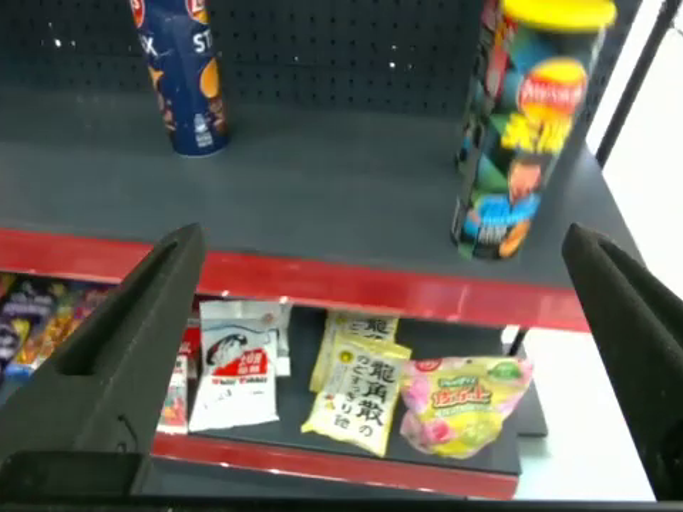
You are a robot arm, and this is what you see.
1. What's the distance from my viewpoint to the surface at x=262, y=305, in cm?
81.7
2. Is the surface at x=493, y=238 at a shallower depth than the surface at x=96, y=174?
Yes.
3. From the camera, how far is the surface at x=421, y=364, in cm?
60.1
4. How far away from the viewer does the surface at x=336, y=323 sit, in cm?
85.1
5. What's the distance to the surface at x=372, y=206 from the camera position, in cm?
46.2
6. what's the real distance the surface at x=493, y=238 to the surface at x=262, y=305
(Unit: cm)
51.7
7. Need depth of the surface at x=319, y=141 from the camera. (Unit: cm)
56.2
8. Tell me the distance between the surface at x=319, y=141 and the surface at x=372, y=206. (Unit: cm)
14.5
